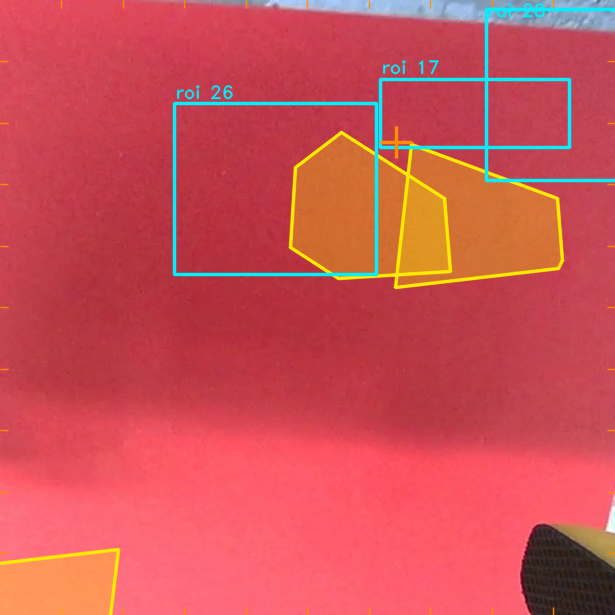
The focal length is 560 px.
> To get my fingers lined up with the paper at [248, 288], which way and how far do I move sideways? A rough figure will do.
Just about 1 mm to the left.
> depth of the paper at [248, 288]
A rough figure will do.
Approximately 110 mm.
